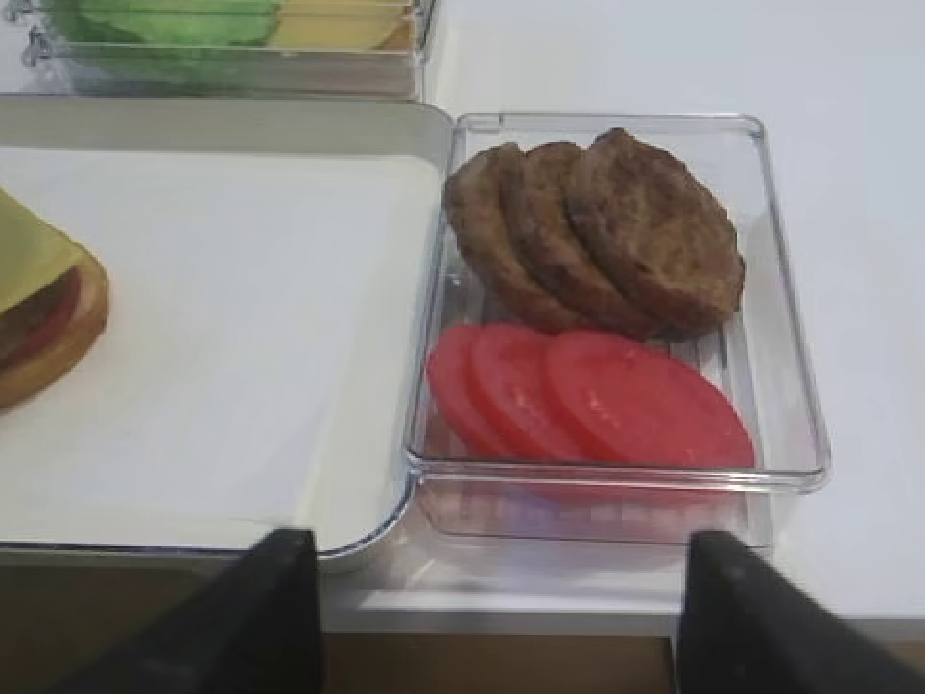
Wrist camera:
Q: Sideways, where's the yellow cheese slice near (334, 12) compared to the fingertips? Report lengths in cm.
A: 8.3 centimeters left
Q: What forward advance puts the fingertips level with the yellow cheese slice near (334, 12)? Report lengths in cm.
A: 41.3 centimeters
